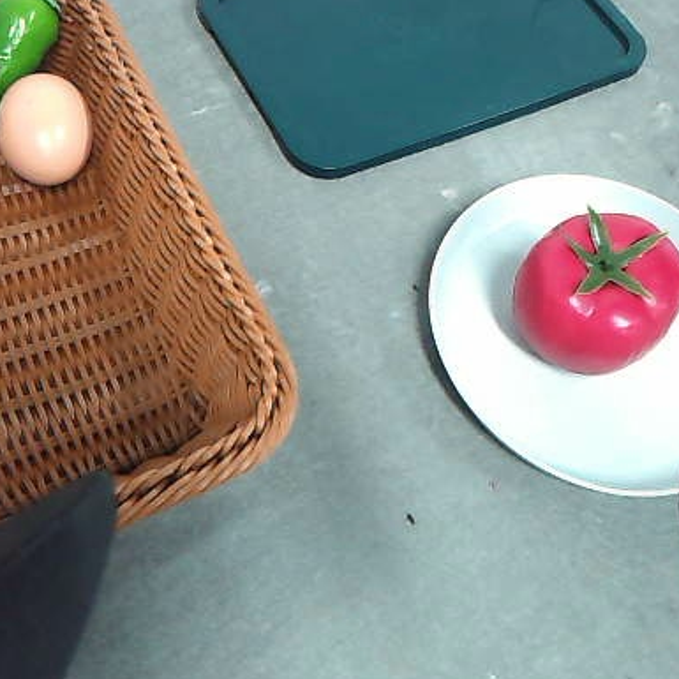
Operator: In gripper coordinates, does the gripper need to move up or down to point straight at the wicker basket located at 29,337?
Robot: The gripper should go down.
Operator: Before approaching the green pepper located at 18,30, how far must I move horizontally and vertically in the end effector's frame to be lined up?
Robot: Shift 18.6cm left and 5.5cm up.
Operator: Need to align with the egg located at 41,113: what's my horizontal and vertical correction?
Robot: Slide 17.0cm left and 1.9cm up.
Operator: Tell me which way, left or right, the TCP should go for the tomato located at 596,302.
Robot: Right for the tomato located at 596,302.
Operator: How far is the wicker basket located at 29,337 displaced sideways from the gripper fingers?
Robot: That's 17.1cm left.
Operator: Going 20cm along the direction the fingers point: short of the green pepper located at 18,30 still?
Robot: Yes.
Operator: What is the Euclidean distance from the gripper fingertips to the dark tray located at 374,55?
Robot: Roughly 42.4cm.
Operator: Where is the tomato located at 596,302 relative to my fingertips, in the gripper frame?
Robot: Move 8.8cm right, 6.1cm down and 23.8cm forward.
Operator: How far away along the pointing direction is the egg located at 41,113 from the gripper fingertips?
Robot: Around 27.9cm to go.
